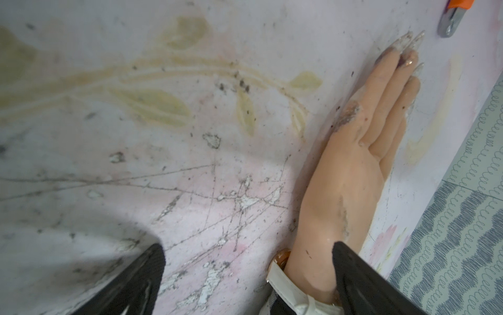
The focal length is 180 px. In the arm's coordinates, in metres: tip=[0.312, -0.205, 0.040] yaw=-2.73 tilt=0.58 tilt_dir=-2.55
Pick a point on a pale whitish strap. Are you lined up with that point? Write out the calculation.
Pale whitish strap: pixel (297, 300)
Spot straight below the gripper: (228, 225)
Offset right in the picture ≈ 0.032 m
Offset up in the picture ≈ -0.051 m
Picture right, in the arm's axes = (cos(yaw), sin(yaw)) = (cos(-2.73), sin(-2.73)) = (-0.916, -0.400)
Picture up, in the arm's axes = (-sin(yaw), cos(yaw)) = (0.400, -0.916)
Move = offset right × picture right + offset up × picture up = 0.032 × (-0.916, -0.400) + (-0.051) × (0.400, -0.916) = (-0.050, 0.034) m
Target = tip + move = (0.312, -0.205) + (-0.050, 0.034) = (0.262, -0.171) m
Length of the move = √((-0.050)² + 0.034²) = 0.060 m
Lined up (within 0.02 m)? 0.060 ≥ 0.02, so no
